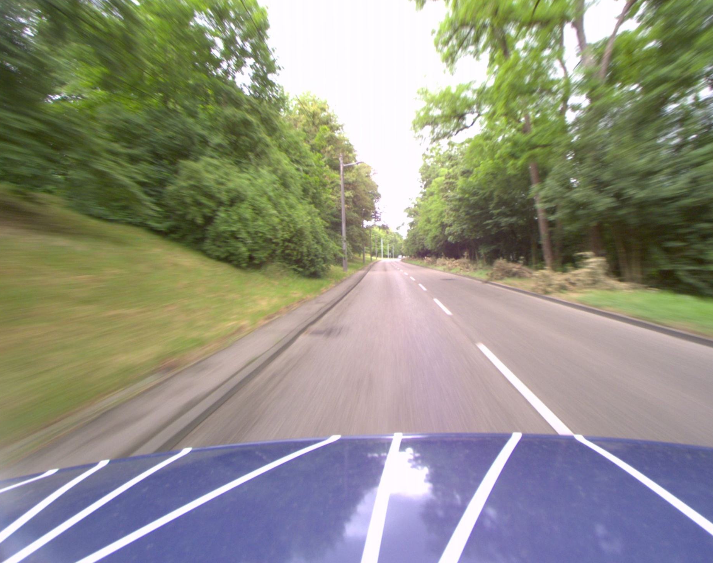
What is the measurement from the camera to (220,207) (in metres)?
14.0

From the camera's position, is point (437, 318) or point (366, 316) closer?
point (437, 318)

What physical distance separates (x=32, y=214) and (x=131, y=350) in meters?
9.01

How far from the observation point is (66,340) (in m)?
5.36

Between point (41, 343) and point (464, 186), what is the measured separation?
21.9m

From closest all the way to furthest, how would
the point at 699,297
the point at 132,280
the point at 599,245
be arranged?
the point at 132,280 < the point at 699,297 < the point at 599,245

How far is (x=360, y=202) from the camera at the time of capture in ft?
150

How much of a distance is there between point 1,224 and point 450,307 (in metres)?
11.6

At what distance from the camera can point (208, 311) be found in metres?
8.37

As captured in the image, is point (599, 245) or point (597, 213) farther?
point (599, 245)

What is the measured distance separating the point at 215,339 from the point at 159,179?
10.7 meters

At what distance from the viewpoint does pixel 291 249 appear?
16835 millimetres

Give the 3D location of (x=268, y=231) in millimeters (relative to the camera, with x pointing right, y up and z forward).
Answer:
(-3368, 1997, 14272)

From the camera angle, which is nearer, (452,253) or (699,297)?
(699,297)

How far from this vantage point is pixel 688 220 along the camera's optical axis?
9276 millimetres

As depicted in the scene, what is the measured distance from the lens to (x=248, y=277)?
1404 centimetres

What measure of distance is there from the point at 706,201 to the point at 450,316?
24.8ft

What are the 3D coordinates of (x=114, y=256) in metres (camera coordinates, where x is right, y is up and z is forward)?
(-6.39, 0.69, 10.30)

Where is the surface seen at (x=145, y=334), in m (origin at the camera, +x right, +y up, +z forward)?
(-3.44, -0.86, 6.40)

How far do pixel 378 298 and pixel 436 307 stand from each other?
3.49m

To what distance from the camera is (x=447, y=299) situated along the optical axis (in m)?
12.3

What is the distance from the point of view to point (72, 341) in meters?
5.51

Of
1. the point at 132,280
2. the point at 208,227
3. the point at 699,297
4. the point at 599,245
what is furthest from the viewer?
the point at 208,227
